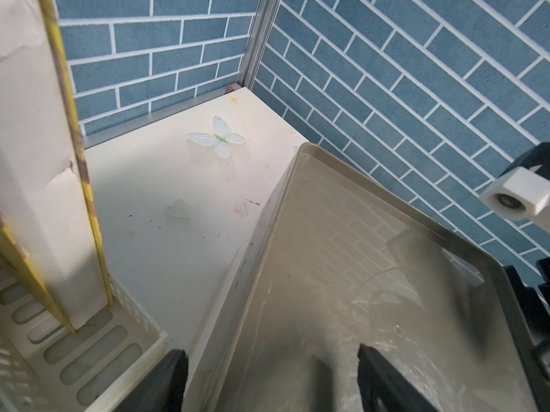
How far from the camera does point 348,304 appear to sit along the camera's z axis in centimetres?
11.3

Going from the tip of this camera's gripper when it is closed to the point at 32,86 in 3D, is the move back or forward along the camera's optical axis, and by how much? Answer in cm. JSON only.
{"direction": "back", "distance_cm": 1.7}

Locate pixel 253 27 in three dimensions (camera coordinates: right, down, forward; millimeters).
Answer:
(-51, -386, 560)

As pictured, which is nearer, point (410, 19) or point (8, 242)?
point (8, 242)

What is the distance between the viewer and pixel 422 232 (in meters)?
0.17

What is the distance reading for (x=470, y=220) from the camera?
563mm

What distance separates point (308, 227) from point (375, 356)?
6.4cm

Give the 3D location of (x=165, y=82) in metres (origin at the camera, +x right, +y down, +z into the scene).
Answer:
(-0.200, -0.210, 0.433)

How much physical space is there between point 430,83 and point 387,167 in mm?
181

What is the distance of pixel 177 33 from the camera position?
0.40 m

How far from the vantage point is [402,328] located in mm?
117

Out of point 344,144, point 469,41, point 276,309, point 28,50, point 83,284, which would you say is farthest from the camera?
point 344,144

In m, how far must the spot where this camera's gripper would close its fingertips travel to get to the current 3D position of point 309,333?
0.02

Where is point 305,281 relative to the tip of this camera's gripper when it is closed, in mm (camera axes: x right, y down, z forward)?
(16, -21, 20)

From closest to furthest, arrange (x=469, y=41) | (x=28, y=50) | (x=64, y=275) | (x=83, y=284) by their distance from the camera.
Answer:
(x=28, y=50), (x=64, y=275), (x=83, y=284), (x=469, y=41)

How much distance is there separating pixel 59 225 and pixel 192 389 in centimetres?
10.0

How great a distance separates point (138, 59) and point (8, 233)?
35.4cm

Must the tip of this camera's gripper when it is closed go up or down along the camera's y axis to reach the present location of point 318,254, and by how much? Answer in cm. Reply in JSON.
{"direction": "up", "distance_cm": 3.1}

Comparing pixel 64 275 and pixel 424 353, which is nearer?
pixel 424 353

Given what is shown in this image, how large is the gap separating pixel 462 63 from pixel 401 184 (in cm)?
25.0

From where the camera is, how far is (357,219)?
0.15m

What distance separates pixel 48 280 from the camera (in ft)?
0.44

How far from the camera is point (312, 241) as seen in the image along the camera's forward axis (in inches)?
4.97

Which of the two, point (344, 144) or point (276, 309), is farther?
point (344, 144)

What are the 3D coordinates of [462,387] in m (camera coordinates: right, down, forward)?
(0.097, 0.087, 0.114)

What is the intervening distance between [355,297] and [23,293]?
306 mm

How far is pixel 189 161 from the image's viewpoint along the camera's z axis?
0.39 metres
